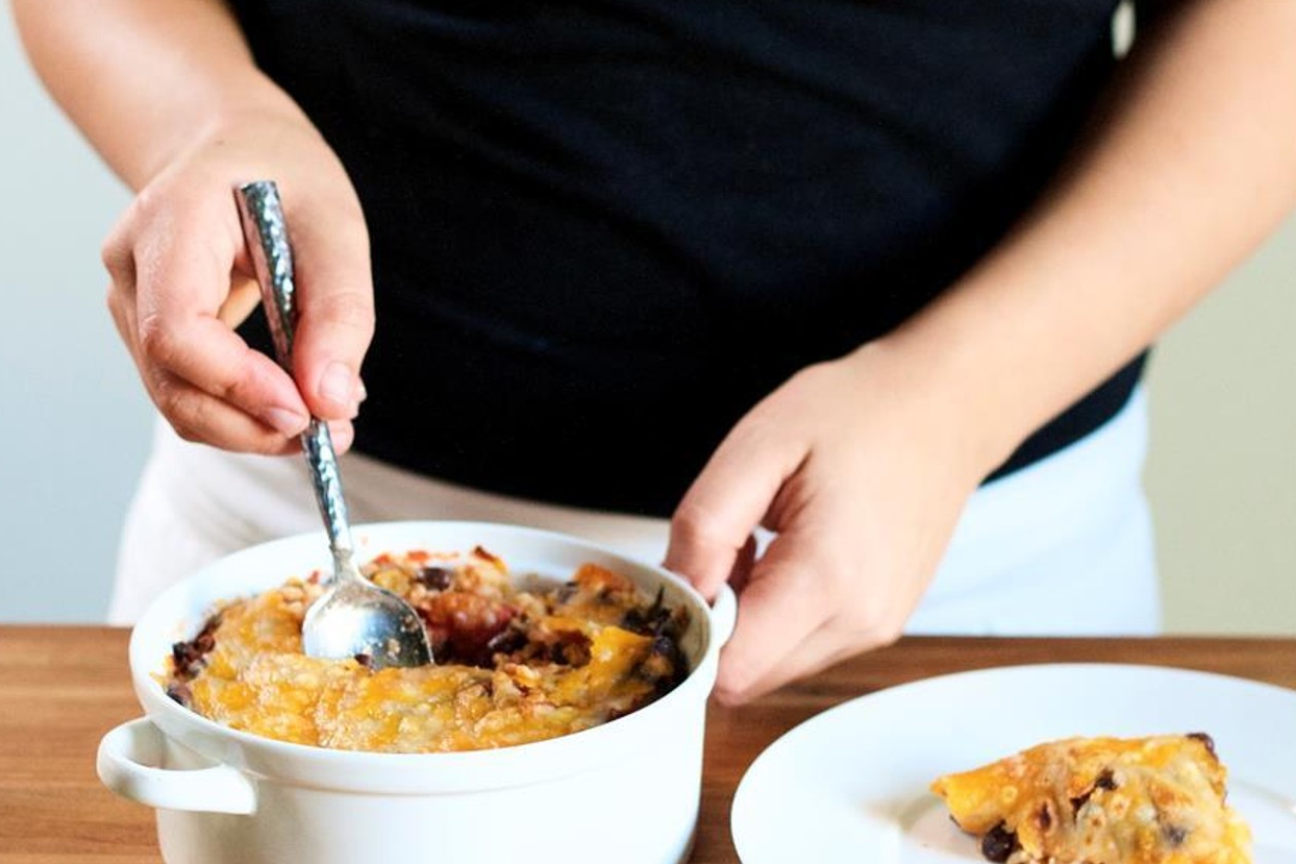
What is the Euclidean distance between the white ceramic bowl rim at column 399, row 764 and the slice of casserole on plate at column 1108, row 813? 26.2 cm
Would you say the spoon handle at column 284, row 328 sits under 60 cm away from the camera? no
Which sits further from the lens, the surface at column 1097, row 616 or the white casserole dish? the surface at column 1097, row 616
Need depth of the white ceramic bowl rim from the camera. 99.1 cm
